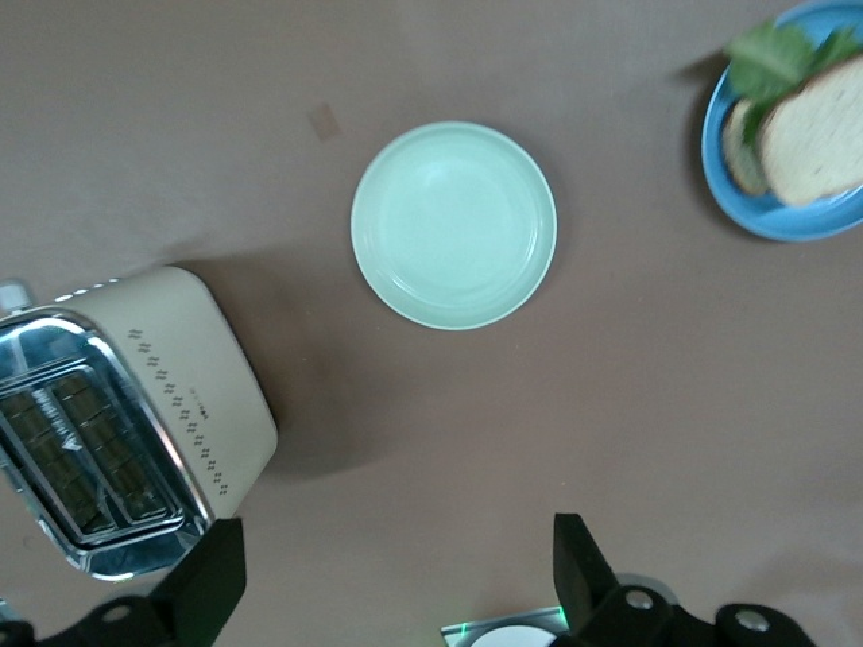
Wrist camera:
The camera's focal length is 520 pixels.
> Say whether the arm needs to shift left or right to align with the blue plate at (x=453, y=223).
Right
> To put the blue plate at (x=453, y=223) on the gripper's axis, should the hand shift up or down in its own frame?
Up
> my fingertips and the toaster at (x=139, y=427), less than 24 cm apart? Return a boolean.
False
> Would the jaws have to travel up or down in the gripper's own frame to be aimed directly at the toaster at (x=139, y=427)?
Down
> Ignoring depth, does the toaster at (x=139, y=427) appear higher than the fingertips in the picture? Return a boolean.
True
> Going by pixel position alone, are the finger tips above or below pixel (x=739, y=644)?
Above
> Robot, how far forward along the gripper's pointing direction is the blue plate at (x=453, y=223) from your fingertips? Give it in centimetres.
Roughly 37.5 cm
